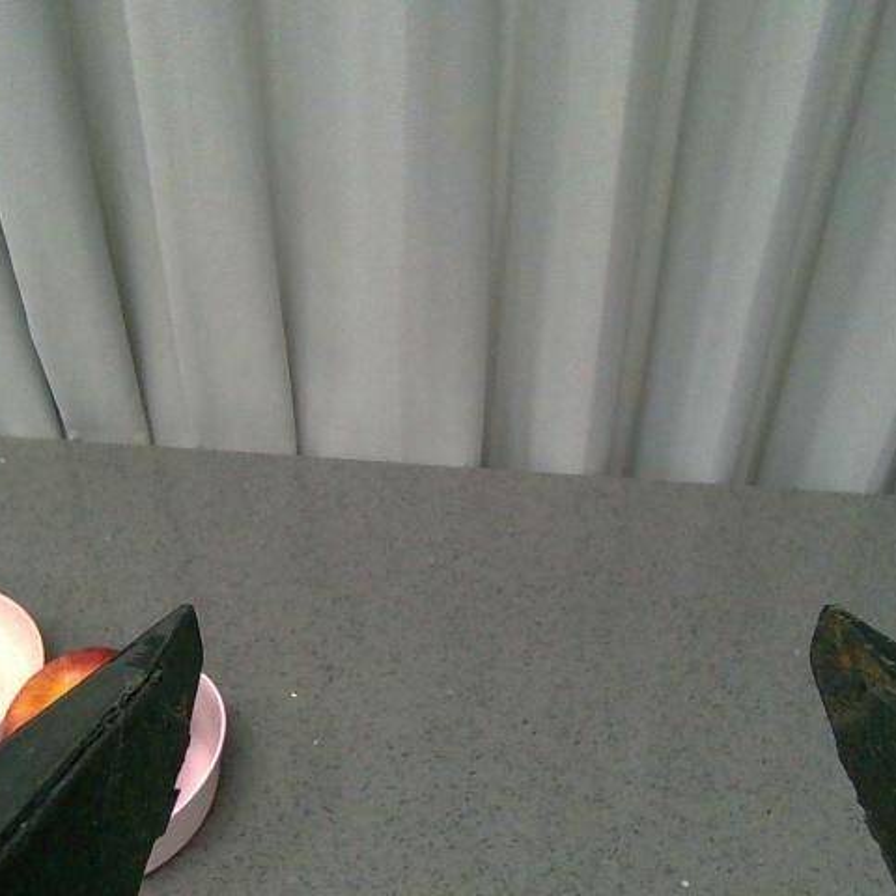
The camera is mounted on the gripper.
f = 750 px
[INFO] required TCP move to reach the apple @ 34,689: 0.197 m left, 0.201 m down, 0.171 m forward
